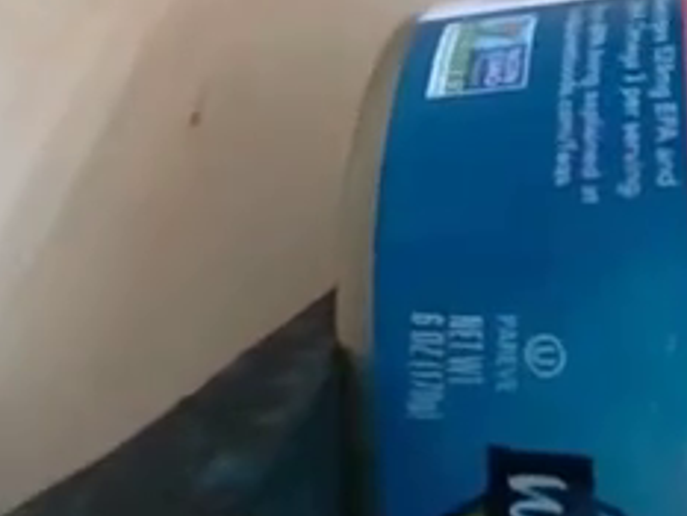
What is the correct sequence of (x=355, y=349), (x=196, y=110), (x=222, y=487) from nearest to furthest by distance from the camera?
1. (x=222, y=487)
2. (x=355, y=349)
3. (x=196, y=110)

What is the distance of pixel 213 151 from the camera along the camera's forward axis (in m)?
0.108

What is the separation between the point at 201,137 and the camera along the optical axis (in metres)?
0.107

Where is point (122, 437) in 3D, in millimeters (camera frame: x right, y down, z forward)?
(-22, 18, 101)

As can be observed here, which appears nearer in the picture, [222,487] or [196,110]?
[222,487]

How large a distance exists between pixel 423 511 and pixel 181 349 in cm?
3.4

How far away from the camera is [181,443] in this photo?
0.071 m

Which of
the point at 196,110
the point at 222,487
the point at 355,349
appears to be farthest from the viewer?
the point at 196,110

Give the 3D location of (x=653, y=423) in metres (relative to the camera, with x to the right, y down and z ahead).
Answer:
(0.025, 0.013, 0.075)

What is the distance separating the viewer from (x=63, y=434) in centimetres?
9.7

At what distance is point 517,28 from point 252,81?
1.40 inches

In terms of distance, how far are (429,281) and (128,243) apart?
3.5cm

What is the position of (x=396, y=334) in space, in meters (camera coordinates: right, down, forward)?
(0.005, 0.006, 0.083)

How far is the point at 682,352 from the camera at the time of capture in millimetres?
74

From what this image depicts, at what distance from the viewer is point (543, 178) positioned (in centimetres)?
7.9

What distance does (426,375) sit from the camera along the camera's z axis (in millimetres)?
82

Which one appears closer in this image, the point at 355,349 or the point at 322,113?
the point at 355,349

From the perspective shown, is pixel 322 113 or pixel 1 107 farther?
pixel 322 113

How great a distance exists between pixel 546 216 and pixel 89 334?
0.047 metres

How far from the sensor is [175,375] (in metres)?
0.105

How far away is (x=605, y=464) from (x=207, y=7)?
2.57 inches

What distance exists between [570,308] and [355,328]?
20mm

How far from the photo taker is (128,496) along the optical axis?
0.064 m
